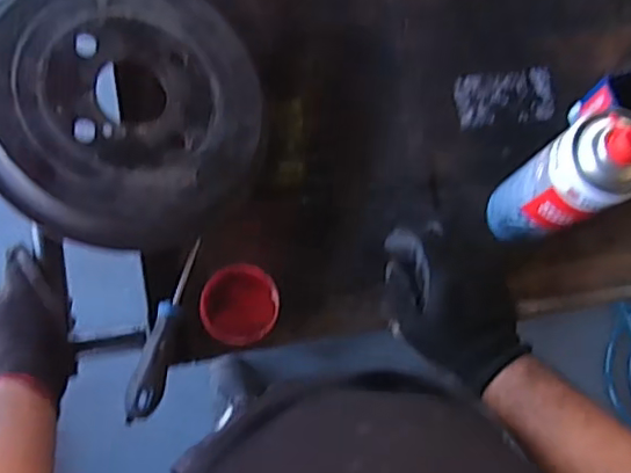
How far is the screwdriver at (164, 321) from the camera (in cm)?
56.3
